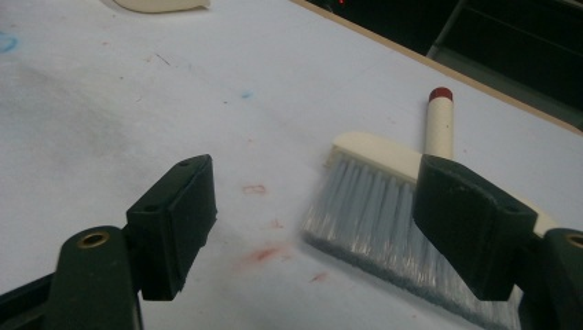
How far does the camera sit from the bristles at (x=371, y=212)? Around 180mm.
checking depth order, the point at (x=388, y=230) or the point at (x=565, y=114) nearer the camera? The point at (x=388, y=230).
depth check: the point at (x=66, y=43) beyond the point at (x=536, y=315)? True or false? True.
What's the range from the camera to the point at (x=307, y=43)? Around 374mm.
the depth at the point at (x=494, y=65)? Around 1436mm.
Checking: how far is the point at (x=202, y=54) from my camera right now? Around 293mm.
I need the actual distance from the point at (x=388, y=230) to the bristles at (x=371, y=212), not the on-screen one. Around 14mm.
